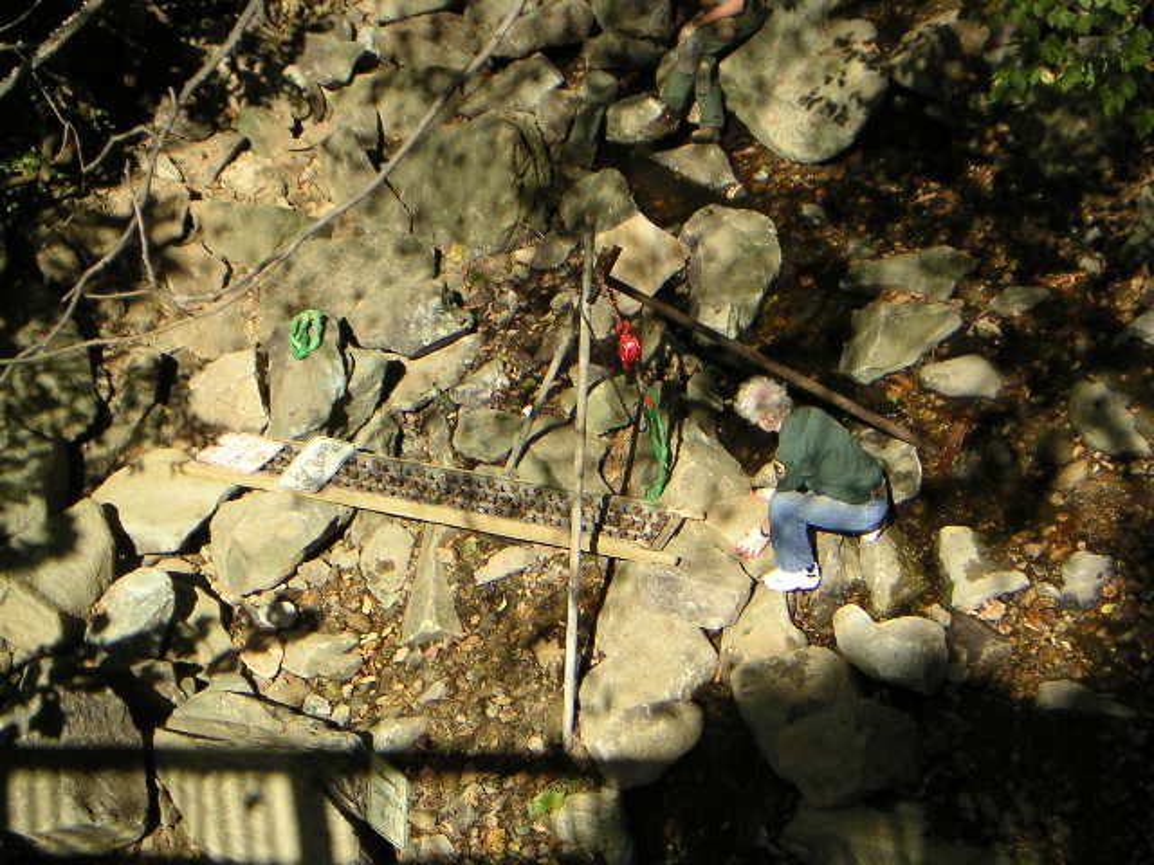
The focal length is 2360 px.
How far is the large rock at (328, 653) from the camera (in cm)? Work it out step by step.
Opposite edges: (283, 657), (363, 657)
True size ≈ 36.9 cm
Size in pixels = 363 - 283 = 80 px
Distance = focal length * true size / size in pixels = 2360 * 36.9 / 80 = 1088.5 cm
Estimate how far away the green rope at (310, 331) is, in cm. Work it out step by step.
Opposite edges: (304, 310), (304, 359)
True size ≈ 23.8 cm
Size in pixels = 359 - 310 = 49 px
Distance = focal length * true size / size in pixels = 2360 * 23.8 / 49 = 1146.3 cm
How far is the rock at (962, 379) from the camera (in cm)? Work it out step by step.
Opposite edges: (919, 376), (1003, 376)
True size ≈ 41.0 cm
Size in pixels = 1003 - 919 = 84 px
Distance = focal length * true size / size in pixels = 2360 * 41.0 / 84 = 1151.9 cm
